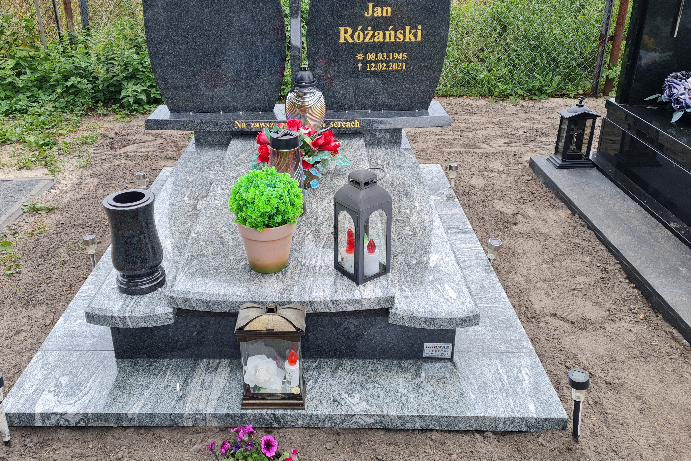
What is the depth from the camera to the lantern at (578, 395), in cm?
180.1
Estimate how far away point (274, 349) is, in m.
1.856
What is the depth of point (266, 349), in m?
1.856
